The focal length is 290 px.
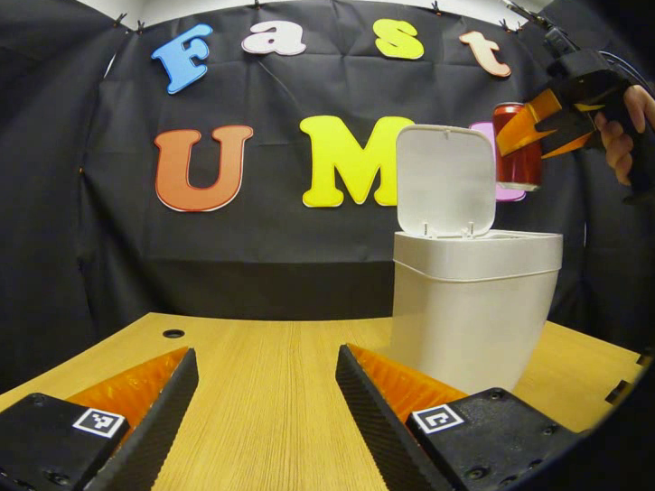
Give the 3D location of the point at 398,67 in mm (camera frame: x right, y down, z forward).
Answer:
(275, -662, 776)

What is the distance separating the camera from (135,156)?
63.5 cm

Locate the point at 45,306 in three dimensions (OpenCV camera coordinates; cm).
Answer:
(-68.6, 19.2, 44.5)

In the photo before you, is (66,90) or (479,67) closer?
(66,90)

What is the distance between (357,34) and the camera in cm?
76.6

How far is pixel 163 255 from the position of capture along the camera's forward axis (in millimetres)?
664

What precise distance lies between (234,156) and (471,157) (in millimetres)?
585

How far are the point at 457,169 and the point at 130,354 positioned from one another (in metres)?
0.69

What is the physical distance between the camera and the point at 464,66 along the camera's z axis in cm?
79.0

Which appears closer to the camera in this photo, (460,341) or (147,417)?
(147,417)

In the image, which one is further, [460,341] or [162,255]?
[162,255]

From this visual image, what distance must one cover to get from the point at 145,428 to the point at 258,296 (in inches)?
26.47

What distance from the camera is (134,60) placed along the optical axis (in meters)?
0.61

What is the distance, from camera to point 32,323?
0.39m

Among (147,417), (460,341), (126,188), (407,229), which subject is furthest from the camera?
(126,188)

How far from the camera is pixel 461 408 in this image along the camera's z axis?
3.01 inches

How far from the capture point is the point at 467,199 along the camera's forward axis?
422 millimetres

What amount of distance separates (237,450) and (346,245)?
603 millimetres

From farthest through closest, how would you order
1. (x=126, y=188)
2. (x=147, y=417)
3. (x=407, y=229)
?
1. (x=126, y=188)
2. (x=407, y=229)
3. (x=147, y=417)

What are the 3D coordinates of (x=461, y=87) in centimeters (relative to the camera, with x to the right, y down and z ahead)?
(50.8, -60.9, 79.7)

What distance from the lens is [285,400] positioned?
34.8cm

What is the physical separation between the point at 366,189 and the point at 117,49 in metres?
1.05

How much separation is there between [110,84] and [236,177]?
0.59m
